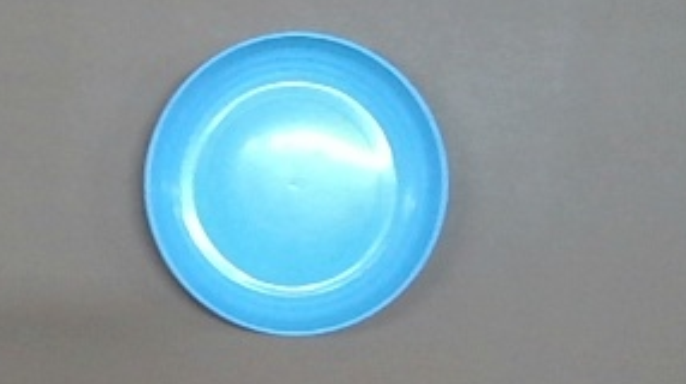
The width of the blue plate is 0.199 m.
